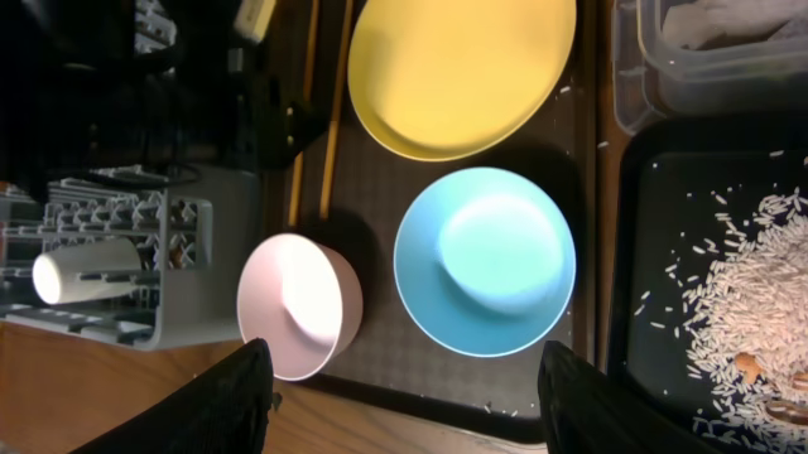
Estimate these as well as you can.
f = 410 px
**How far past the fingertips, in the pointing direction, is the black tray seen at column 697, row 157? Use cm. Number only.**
16.8

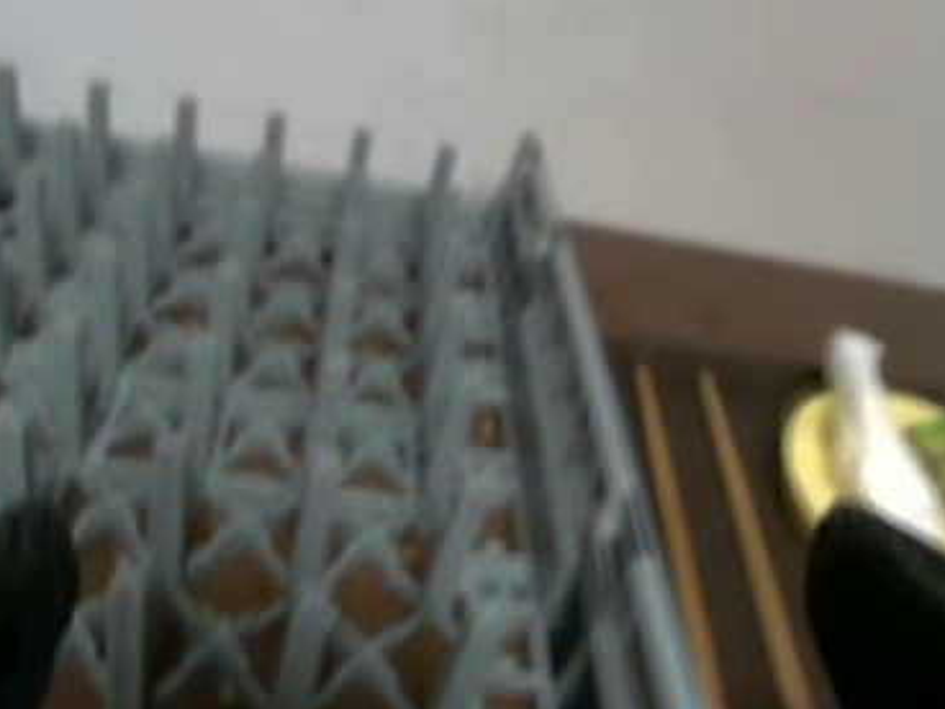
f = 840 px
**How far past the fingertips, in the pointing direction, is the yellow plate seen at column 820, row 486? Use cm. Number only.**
27.7

